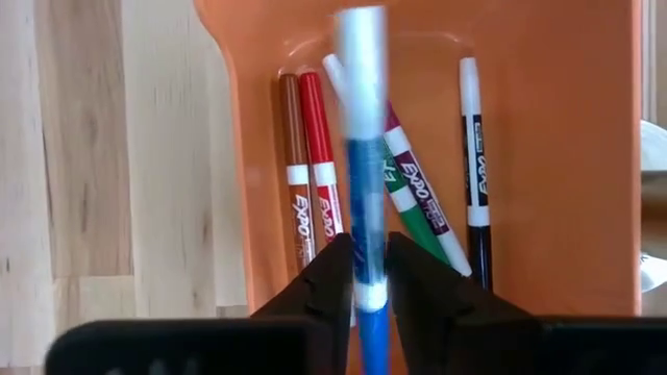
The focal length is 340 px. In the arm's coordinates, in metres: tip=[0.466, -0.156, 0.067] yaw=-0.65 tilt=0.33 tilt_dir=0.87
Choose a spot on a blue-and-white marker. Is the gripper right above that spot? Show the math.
Blue-and-white marker: pixel (363, 156)
Going straight down, the gripper lands at: (373, 245)
Offset right in the image ≈ -0.005 m
Offset up in the image ≈ 0.028 m
Image right, in the arm's axes = (cos(yaw), sin(yaw)) = (cos(-0.65), sin(-0.65)) = (0.796, -0.605)
Image up, in the arm's axes = (-sin(yaw), cos(yaw)) = (0.605, 0.796)
Move = offset right × image right + offset up × image up = -0.005 × (0.796, -0.605) + 0.028 × (0.605, 0.796) = (0.013, 0.025) m
New position = tip + move = (0.466, -0.156) + (0.013, 0.025) = (0.479, -0.131) m
Length of the move = √(0.013² + 0.025²) = 0.028 m
Lined up (within 0.02 m)? 0.028 ≥ 0.02, so no
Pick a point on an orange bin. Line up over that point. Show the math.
Orange bin: pixel (563, 156)
Going straight down, the gripper lands at: (373, 245)
Offset right in the image ≈ 0.084 m
Offset up in the image ≈ 0.031 m
Image right, in the arm's axes = (cos(yaw), sin(yaw)) = (cos(-0.65), sin(-0.65)) = (0.796, -0.605)
Image up, in the arm's axes = (-sin(yaw), cos(yaw)) = (0.605, 0.796)
Move = offset right × image right + offset up × image up = 0.084 × (0.796, -0.605) + 0.031 × (0.605, 0.796) = (0.086, -0.026) m
New position = tip + move = (0.466, -0.156) + (0.086, -0.026) = (0.552, -0.182) m
Length of the move = √(0.086² + (-0.026)²) = 0.090 m
Already lined up (within 0.02 m)? 0.090 ≥ 0.02, so no
